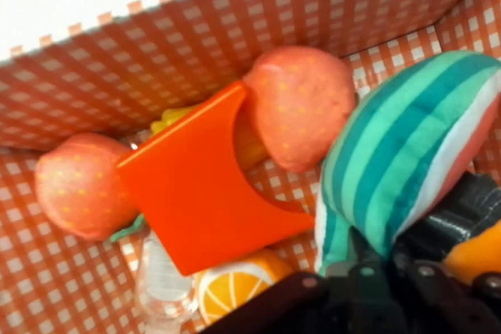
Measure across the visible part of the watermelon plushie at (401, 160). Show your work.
Real size ~ 4.3 cm
Endpoints: (347, 121), (445, 193)
Size in pixels = sqrt((445 - 347)**2 + (193 - 121)**2) = 122 px
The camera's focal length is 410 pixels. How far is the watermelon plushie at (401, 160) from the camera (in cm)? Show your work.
Depth = focal length * real size / size in pixels = 410 * 4.3 / 122 = 14.5 cm
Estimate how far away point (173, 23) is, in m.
0.146
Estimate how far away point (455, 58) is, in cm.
14.6
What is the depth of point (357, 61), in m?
0.226
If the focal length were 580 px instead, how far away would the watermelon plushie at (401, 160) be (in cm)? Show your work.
Depth = focal length * real size / size in pixels = 580 * 4.3 / 122 = 20.4 cm
